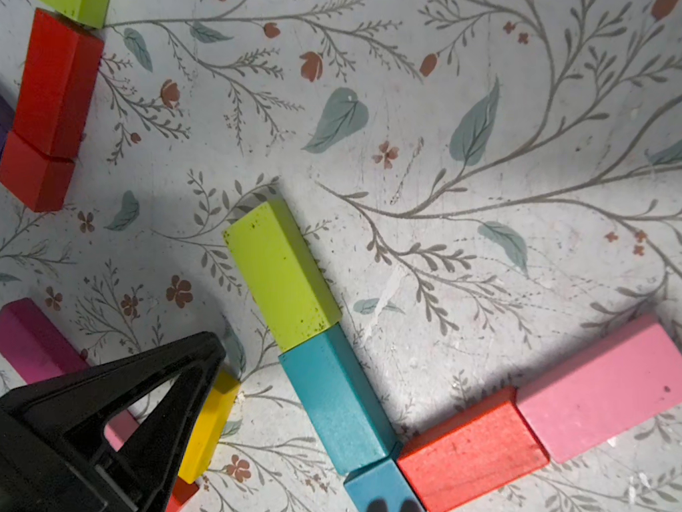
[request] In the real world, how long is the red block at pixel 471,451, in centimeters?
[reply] Around 5.8 centimeters.
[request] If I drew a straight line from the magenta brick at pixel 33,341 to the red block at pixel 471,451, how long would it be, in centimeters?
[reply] Around 25.1 centimeters.
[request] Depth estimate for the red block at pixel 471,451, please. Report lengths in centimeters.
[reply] Around 18.9 centimeters.
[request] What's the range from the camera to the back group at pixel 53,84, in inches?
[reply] Around 8.7 inches.
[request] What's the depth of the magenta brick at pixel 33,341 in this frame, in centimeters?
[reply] Around 25.7 centimeters.
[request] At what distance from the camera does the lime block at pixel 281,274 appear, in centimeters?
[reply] Around 20.2 centimeters.
